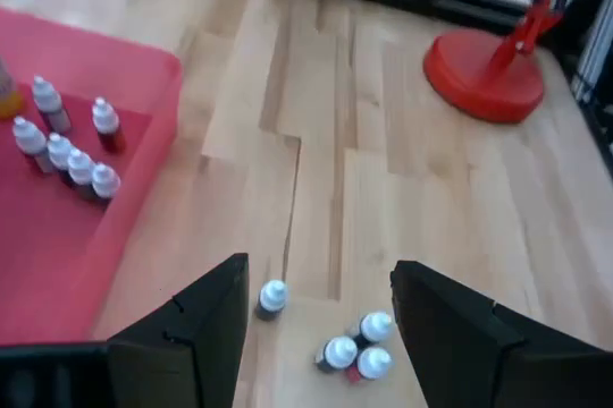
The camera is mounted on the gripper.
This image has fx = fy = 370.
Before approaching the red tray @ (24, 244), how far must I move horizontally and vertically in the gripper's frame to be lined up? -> left 19.8cm / down 5.6cm
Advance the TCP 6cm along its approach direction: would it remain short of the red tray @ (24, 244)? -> yep
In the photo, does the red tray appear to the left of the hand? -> yep
